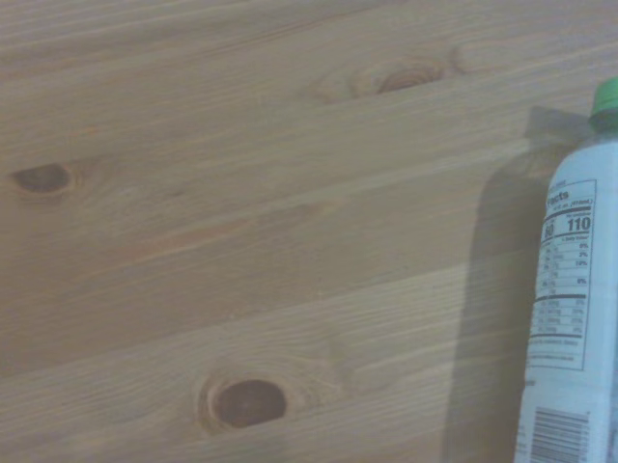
Subtracting the depth of point (120,342) from that of point (357,18) gives 0.044 m.
Point (179,80) is at a depth of 0.307 m.
The z-distance from the camera to point (82,187) is 0.292 m.
